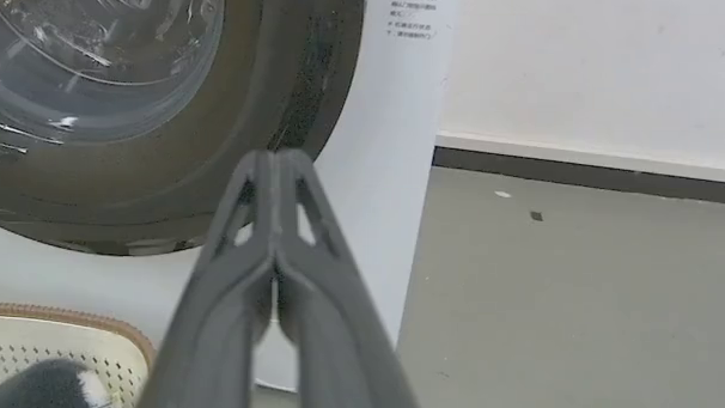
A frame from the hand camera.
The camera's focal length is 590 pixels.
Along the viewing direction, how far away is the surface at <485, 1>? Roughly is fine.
0.88 metres.
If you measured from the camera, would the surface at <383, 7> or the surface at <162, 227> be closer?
The surface at <383, 7>.
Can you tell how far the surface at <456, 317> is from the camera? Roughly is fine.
0.81 metres.
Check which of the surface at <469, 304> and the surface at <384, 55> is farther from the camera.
The surface at <469, 304>.
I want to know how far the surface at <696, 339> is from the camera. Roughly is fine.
0.82 metres.
